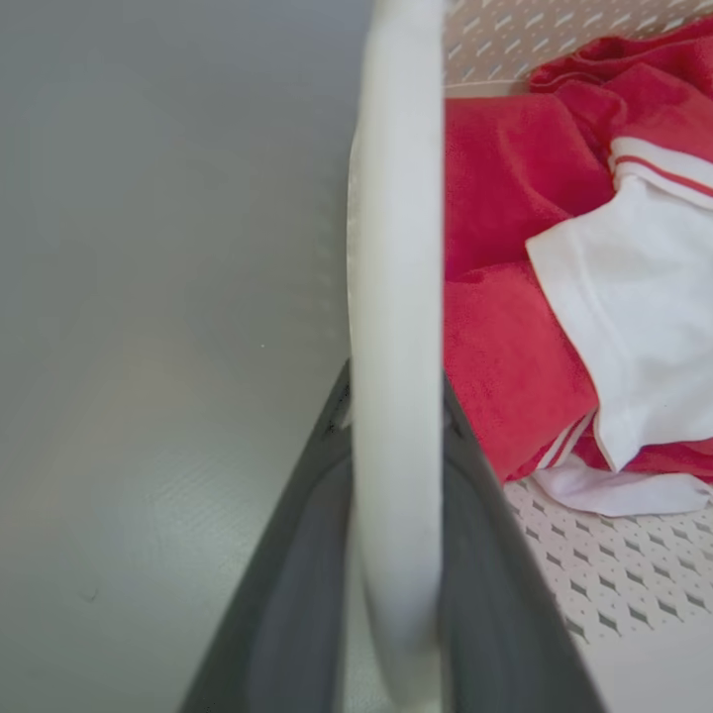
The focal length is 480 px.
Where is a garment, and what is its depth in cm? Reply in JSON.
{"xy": [616, 355], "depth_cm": 15.1}
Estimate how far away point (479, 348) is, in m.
0.142
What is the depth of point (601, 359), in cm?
14.9
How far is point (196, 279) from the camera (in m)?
0.209
